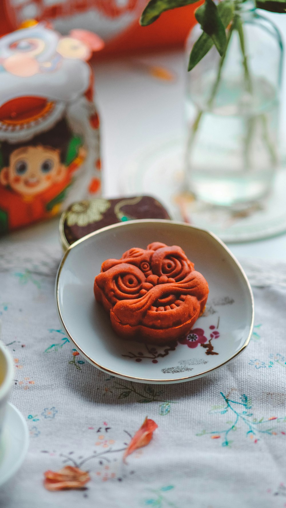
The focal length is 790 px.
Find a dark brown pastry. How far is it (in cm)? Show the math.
Pixel: (152, 293)
Opposite edges: (94, 285), (206, 300)
Size in pixels = √((206 − 94)² + (300 − 285)²) = 113 px
Physical size ≈ 6.1 cm
Distance = focal length × physical size / size in pixels = 790 × 6.1 / 113 = 42.6 cm
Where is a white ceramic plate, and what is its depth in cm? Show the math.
Pixel: (139, 356)
Opposite edges: (56, 288), (252, 321)
Size in pixels = √((252 − 56)² + (321 − 288)²) = 199 px
Physical size ≈ 11.1 cm
Distance = focal length × physical size / size in pixels = 790 × 11.1 / 199 = 44.1 cm
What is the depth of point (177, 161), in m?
0.620
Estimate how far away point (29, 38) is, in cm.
51.4
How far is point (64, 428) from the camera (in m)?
0.407
